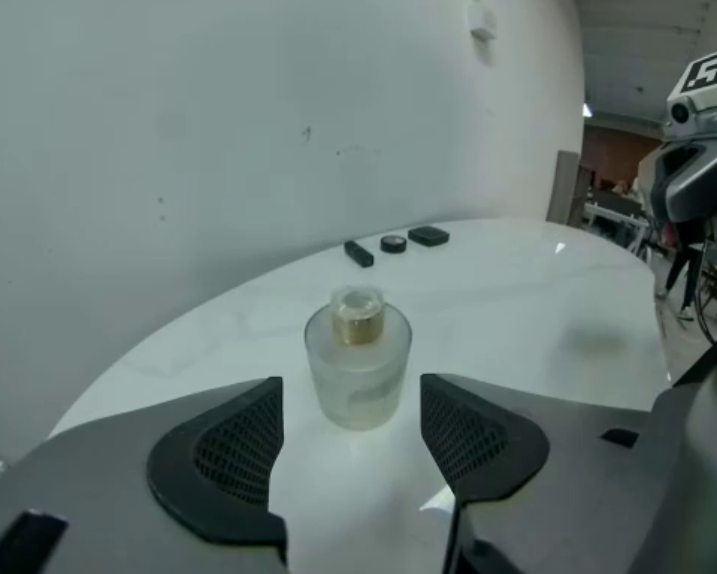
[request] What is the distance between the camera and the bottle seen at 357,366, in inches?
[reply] around 4.7 inches
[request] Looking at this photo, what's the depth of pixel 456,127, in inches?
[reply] around 18.9 inches
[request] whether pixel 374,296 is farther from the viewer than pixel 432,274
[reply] no
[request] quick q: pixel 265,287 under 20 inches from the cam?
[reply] yes
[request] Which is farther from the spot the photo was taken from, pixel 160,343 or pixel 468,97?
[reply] pixel 468,97
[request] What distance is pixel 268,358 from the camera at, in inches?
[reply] around 8.3 inches
